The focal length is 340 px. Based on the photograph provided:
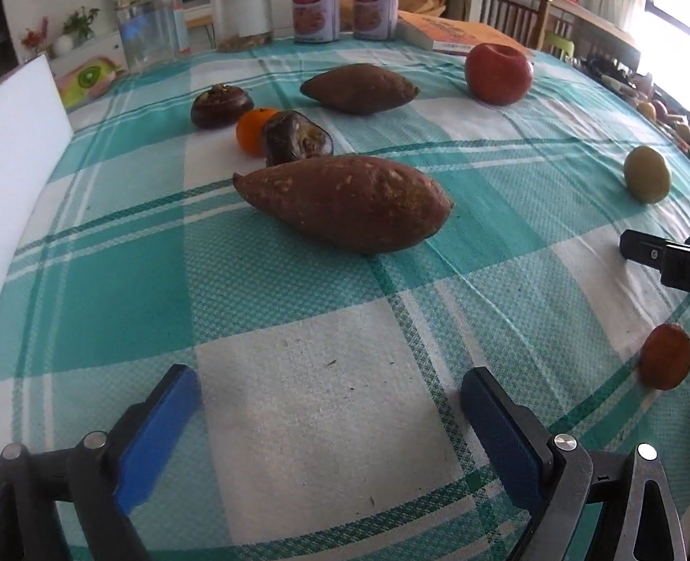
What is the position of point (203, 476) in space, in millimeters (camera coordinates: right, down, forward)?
(-45, 65, 90)

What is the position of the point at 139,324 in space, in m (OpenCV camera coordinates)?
(-0.086, 0.019, 0.122)

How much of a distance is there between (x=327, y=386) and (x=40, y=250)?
193mm

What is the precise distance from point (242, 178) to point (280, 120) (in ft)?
0.128

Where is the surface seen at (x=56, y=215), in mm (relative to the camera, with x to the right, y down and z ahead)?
(-195, -44, 163)

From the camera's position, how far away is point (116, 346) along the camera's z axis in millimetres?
115

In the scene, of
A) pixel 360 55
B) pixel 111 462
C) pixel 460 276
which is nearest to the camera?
pixel 111 462

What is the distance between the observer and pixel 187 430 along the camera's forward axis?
3.89 inches

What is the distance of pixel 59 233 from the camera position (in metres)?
0.152

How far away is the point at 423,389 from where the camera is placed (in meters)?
0.112

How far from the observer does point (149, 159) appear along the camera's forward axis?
195mm

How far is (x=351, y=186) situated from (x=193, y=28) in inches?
97.87

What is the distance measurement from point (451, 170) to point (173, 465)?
0.676 ft

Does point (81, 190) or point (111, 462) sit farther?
point (81, 190)

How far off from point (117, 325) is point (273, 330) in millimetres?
71

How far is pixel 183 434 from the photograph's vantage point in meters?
0.098

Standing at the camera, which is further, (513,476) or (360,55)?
(360,55)

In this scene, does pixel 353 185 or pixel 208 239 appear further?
pixel 208 239

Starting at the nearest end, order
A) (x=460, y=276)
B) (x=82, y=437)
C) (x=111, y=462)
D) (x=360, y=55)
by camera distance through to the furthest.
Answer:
1. (x=111, y=462)
2. (x=82, y=437)
3. (x=460, y=276)
4. (x=360, y=55)

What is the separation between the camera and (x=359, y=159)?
12.8cm

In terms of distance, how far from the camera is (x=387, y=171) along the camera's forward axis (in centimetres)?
12.4

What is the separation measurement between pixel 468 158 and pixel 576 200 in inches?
3.29

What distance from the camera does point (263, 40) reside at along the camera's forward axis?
0.354 m
